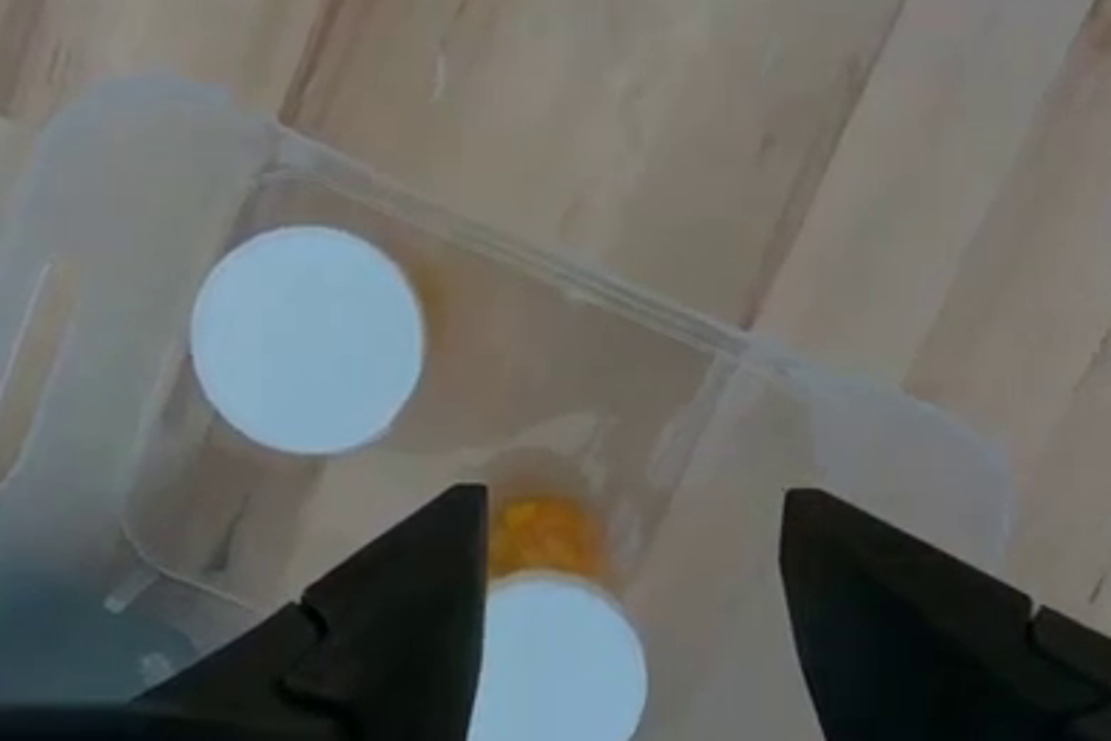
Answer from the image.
How wide should I open the fingers to get around the white cap located at (x=308, y=313)? Give it in inches. A rough figure will do. Say it as you would aloud.

Two inches.

How far is the white cap located at (x=308, y=313) from where the picture was taken? Give it in inches. A rough figure will do. Say it as you would aloud.

Seven inches.

